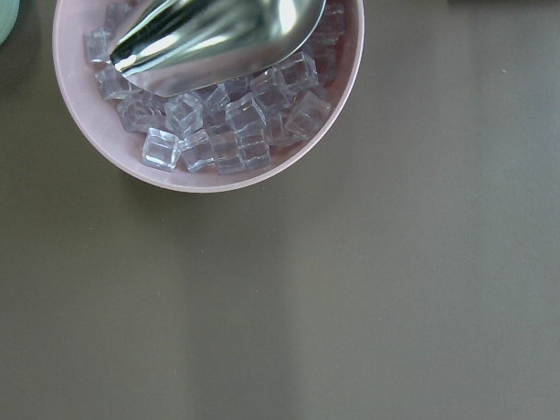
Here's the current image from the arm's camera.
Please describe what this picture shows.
A pink bowl filled with clear, ice-like cubes and holding a shiny metal scoop sits on a plain grey-brown surface, with parts of other objects visible at the top corners.

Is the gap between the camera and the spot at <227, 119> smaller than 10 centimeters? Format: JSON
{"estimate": false}

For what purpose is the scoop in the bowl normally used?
Scooping and transferring loose items, such as ice.

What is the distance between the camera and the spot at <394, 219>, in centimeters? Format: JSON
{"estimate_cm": 34}

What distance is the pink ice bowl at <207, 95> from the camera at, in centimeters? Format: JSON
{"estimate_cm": 29}

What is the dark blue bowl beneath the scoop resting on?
The bowl is pink; it rests on a grey-brown surface.

